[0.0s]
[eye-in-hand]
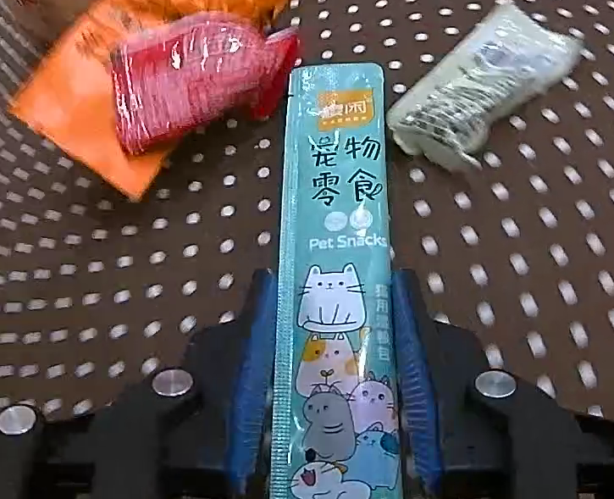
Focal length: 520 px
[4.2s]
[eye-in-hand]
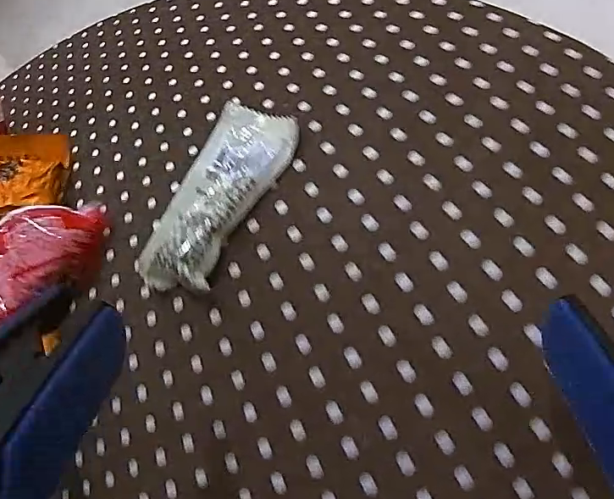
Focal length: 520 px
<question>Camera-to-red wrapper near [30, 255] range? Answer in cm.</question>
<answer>16.9 centimeters</answer>
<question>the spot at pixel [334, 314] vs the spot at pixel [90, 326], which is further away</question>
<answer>the spot at pixel [334, 314]</answer>
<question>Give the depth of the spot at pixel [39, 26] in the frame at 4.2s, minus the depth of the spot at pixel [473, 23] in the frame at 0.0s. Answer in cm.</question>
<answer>159.7 centimeters</answer>
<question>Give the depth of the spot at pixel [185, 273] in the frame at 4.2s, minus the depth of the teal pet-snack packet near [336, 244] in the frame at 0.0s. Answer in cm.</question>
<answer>4.0 centimeters</answer>
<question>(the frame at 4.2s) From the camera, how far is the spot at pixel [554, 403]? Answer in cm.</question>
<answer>12.1 centimeters</answer>
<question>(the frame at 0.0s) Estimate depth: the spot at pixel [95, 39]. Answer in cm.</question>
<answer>14.5 centimeters</answer>
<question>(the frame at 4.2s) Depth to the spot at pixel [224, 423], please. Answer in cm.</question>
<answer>14.8 centimeters</answer>
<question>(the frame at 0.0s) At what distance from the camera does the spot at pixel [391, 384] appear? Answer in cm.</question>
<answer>10.7 centimeters</answer>
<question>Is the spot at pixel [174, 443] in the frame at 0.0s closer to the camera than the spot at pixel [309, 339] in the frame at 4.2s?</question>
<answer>yep</answer>
